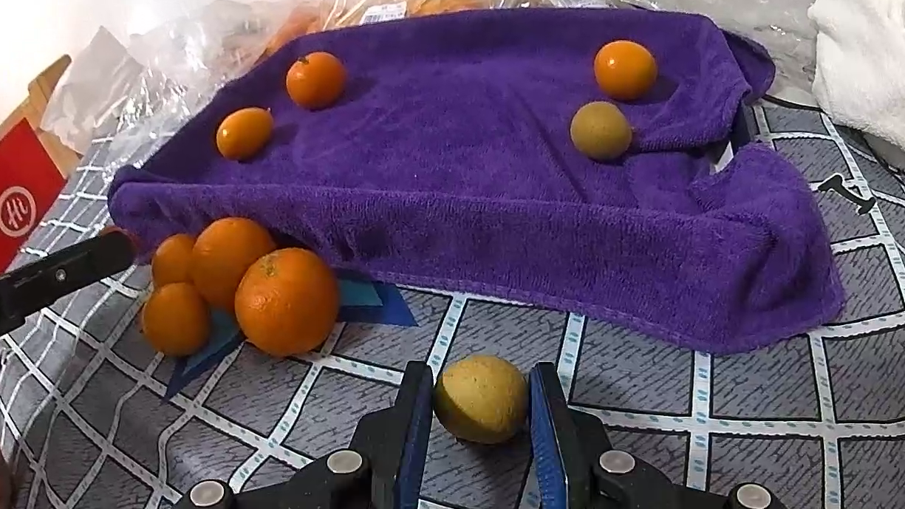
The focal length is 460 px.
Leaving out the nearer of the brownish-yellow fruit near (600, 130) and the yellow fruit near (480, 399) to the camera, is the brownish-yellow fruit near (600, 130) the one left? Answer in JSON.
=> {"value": "yes"}
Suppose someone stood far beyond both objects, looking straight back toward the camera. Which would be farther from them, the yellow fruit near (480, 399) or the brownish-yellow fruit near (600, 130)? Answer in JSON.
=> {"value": "the yellow fruit"}
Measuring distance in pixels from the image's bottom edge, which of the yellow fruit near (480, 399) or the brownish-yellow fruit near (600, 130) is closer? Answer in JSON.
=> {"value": "the yellow fruit"}
